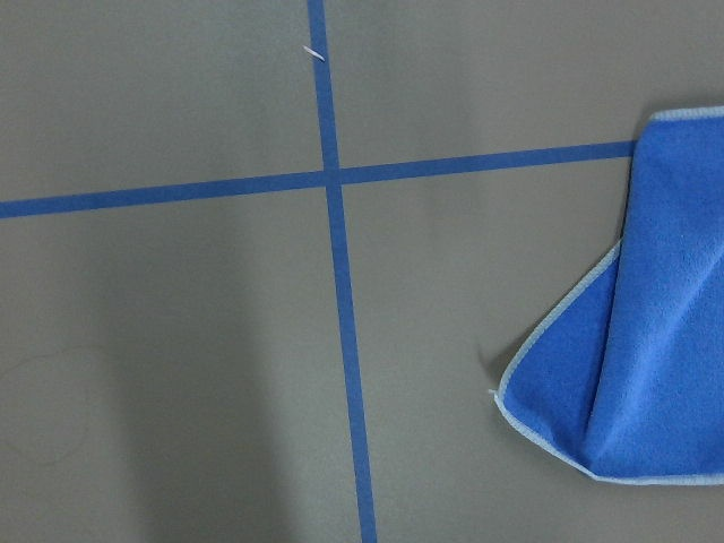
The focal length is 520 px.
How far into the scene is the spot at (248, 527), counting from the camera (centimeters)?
About 34 centimeters
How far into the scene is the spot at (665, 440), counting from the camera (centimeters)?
About 34 centimeters
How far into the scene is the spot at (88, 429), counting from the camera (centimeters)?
About 33 centimeters
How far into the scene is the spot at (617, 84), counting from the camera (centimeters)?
About 33 centimeters
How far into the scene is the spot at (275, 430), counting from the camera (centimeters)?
About 33 centimeters
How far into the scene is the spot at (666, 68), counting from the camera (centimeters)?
About 33 centimeters
